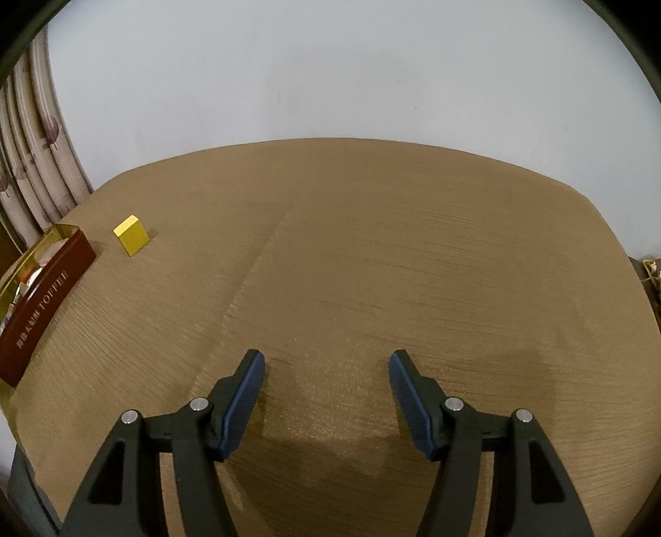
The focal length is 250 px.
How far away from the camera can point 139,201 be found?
33.8 centimetres

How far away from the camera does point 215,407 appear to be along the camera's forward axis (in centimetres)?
7.1

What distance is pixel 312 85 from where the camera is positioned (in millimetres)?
338

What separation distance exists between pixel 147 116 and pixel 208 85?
0.667 feet

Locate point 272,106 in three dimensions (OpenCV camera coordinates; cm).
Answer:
(-11.0, -33.1, 37.9)

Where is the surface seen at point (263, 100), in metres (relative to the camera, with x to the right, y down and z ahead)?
(-0.128, -0.344, 0.372)

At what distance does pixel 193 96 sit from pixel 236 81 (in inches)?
4.54

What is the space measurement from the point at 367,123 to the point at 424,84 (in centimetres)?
12.5

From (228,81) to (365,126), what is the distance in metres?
0.29

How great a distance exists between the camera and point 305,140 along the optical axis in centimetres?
40.5

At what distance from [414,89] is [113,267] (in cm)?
50.6

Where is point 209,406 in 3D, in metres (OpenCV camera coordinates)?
(-0.040, 0.040, 0.070)

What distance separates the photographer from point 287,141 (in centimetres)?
41.0

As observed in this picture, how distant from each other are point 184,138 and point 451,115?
1.833 feet

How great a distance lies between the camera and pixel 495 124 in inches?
11.90

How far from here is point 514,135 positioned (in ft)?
0.98

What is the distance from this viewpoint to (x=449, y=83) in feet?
0.91

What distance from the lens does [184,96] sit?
0.37 m
